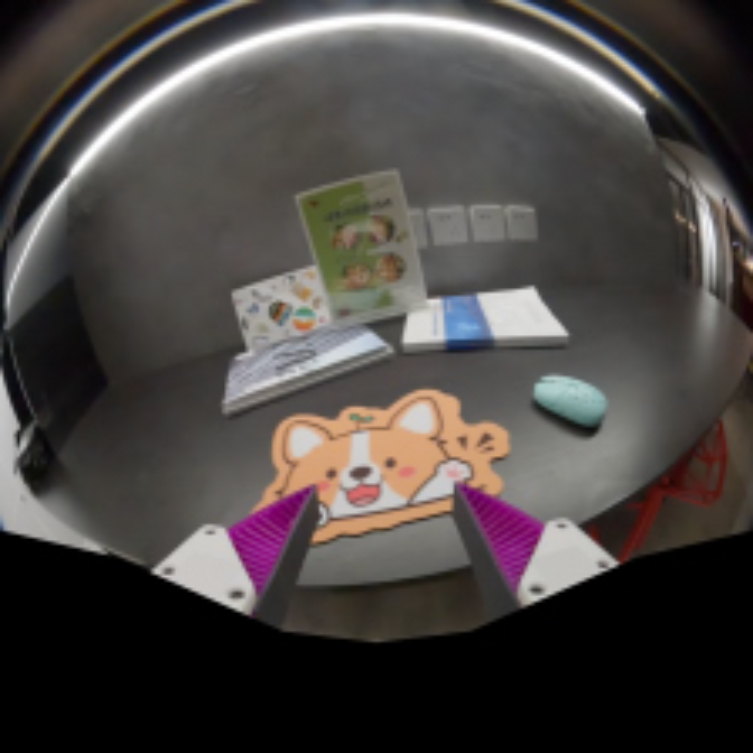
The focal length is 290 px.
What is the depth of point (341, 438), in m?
0.35
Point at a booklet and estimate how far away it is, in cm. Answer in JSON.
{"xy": [297, 358], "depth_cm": 54.6}
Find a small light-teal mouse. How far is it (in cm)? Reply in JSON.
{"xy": [569, 401], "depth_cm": 28.7}
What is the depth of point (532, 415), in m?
0.32
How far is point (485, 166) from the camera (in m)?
0.53
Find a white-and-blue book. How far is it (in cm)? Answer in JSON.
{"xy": [492, 321], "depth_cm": 51.1}
